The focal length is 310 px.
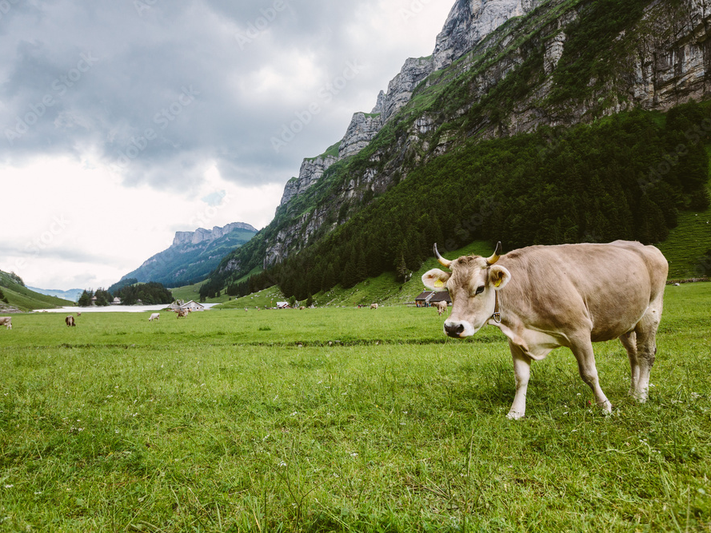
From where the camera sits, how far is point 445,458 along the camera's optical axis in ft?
12.5

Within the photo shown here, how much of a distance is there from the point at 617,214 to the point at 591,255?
73.3m

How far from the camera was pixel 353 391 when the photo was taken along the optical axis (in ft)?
22.9

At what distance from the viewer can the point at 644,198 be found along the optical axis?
60658 mm

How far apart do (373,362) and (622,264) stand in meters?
7.36

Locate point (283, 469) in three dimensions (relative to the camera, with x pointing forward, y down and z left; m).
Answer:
(3.84, 2.48, 0.86)

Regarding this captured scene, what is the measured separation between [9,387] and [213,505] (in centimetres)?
857

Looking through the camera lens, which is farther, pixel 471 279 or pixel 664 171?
pixel 664 171

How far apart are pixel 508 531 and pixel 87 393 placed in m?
9.15

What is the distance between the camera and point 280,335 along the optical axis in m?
22.6

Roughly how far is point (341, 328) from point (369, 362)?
1363cm

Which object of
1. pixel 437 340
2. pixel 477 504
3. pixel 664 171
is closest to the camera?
pixel 477 504

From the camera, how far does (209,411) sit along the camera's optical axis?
20.4ft

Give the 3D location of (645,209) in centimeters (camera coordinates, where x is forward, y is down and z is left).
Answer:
(5934, -1086, -5624)

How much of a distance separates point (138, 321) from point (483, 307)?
160 ft

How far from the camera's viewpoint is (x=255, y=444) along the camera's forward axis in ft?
15.0

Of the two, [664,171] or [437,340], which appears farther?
[664,171]

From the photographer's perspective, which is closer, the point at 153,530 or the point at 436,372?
the point at 153,530

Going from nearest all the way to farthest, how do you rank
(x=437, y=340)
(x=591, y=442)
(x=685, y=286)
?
(x=591, y=442), (x=437, y=340), (x=685, y=286)

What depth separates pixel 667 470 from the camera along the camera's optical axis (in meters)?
3.04

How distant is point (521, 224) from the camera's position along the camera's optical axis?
74.5 metres

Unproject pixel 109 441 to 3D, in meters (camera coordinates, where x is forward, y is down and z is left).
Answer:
(4.91, 2.69, 3.75)

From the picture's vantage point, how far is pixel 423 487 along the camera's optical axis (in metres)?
3.24
